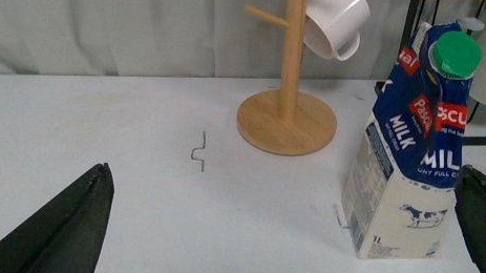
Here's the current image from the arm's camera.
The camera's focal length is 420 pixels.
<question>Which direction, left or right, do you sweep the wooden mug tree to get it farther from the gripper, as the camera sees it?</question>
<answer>right</answer>
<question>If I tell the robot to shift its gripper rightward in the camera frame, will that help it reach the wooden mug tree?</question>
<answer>yes</answer>
